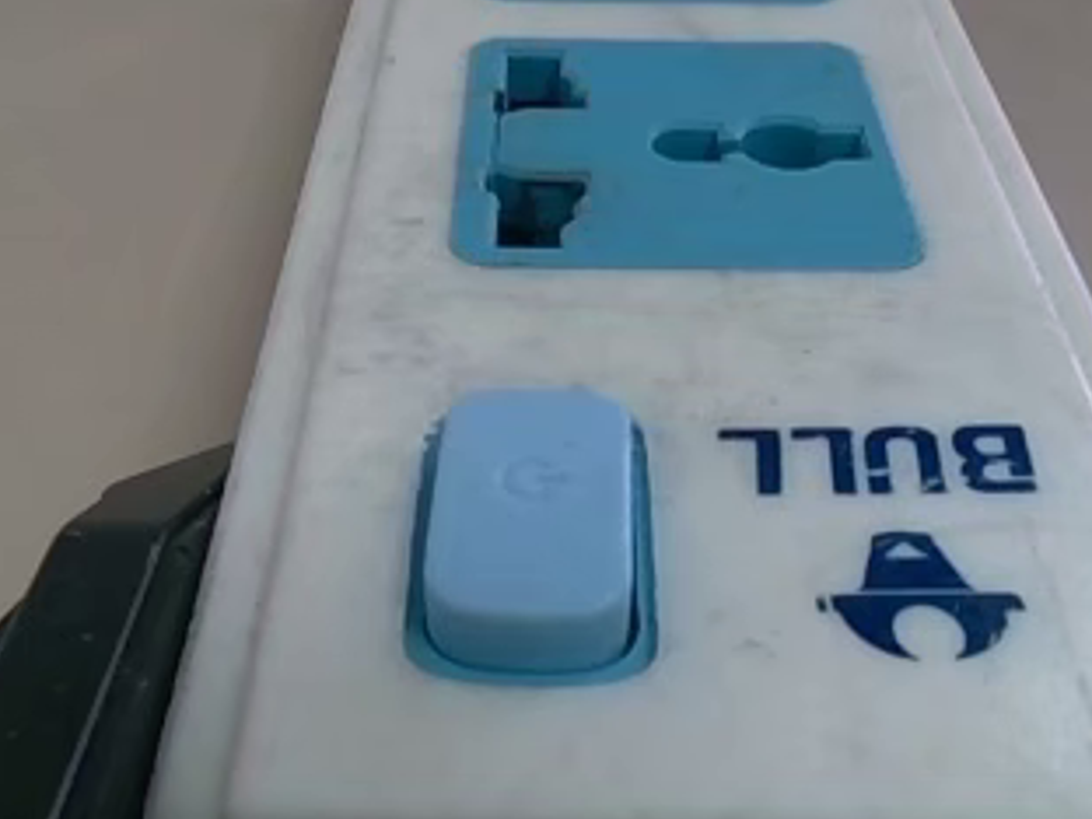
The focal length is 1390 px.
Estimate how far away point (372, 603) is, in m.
0.07
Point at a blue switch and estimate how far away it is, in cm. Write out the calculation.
Position in the image: (537, 533)
Endpoints: (414, 537), (652, 537)
Size in the image = 652 - 414 = 238 px
Real size: about 1.3 cm
Distance from the camera = focal length * real size / size in the image = 1390 * 1.3 / 238 = 7.6 cm
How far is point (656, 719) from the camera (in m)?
0.07
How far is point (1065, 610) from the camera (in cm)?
7.2
